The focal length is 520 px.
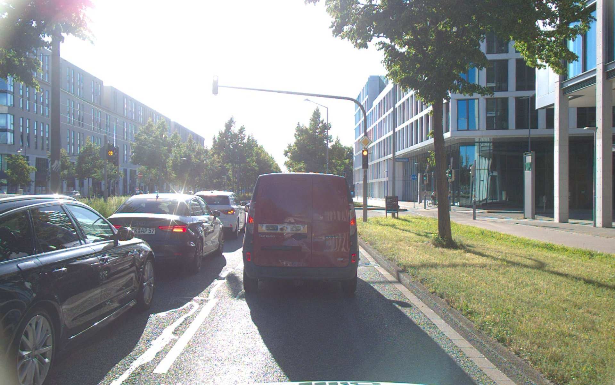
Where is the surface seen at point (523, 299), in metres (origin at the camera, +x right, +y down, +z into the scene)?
(2.81, 1.39, 6.90)

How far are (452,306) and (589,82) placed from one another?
24230mm

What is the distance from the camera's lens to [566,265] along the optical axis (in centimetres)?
1036

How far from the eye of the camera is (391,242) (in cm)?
1372

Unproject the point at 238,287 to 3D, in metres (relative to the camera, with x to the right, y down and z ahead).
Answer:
(-1.18, 1.48, 8.20)

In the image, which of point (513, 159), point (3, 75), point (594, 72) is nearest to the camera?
point (3, 75)

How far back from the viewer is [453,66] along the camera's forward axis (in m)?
13.5

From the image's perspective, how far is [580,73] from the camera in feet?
89.1

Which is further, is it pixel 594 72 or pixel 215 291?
pixel 594 72

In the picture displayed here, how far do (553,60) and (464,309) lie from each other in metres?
8.48

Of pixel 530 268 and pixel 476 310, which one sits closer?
pixel 476 310

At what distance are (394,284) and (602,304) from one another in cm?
319

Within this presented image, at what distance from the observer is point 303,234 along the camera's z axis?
748 centimetres

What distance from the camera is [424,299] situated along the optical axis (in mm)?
7614

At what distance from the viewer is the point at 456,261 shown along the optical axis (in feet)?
33.6

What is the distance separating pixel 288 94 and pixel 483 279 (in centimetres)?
1647

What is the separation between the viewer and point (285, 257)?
745 cm

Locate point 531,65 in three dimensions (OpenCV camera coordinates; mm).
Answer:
(6251, -3359, 14779)

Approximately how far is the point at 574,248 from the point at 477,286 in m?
8.59

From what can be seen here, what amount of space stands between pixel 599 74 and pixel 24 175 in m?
57.5

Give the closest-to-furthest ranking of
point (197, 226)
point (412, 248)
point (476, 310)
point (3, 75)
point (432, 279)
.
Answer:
point (476, 310) → point (432, 279) → point (197, 226) → point (412, 248) → point (3, 75)

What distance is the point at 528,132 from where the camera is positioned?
48.1m
